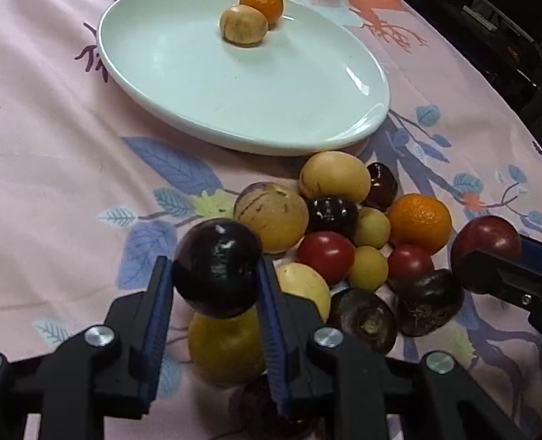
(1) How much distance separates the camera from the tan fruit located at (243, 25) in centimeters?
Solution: 30.9 cm
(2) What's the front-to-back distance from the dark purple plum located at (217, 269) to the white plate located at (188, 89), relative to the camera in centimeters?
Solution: 14.8 cm
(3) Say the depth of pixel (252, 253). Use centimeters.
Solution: 12.8 cm
